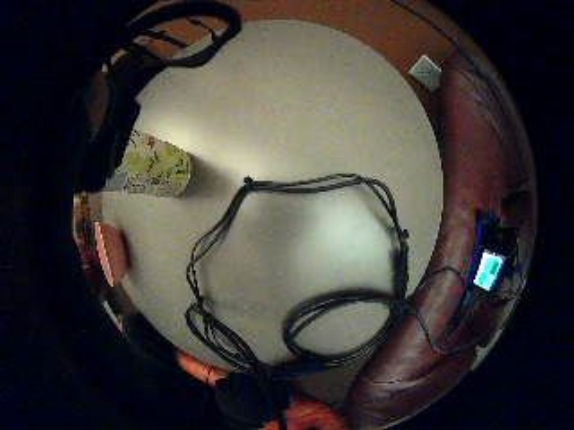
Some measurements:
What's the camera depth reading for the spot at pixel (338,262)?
13.6 cm.
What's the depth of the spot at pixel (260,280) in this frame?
14.2 cm.
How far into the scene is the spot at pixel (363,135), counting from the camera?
13.1 cm.
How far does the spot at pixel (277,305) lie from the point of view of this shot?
14.1 cm.
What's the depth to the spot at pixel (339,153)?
13.2 cm.
